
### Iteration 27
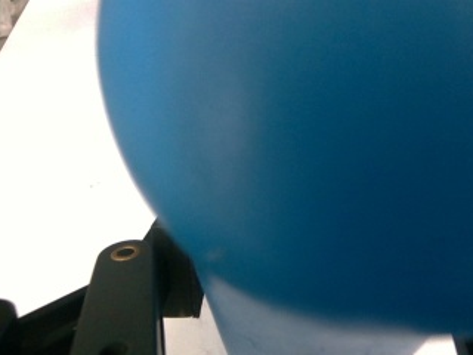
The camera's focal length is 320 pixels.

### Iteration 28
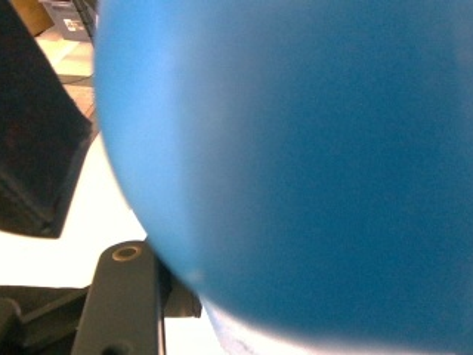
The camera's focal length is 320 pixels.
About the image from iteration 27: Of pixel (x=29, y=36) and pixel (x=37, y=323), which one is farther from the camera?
pixel (x=29, y=36)
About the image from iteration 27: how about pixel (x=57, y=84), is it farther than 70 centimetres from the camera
no
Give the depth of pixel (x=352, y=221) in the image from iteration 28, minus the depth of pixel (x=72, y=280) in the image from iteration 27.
-13.6 centimetres
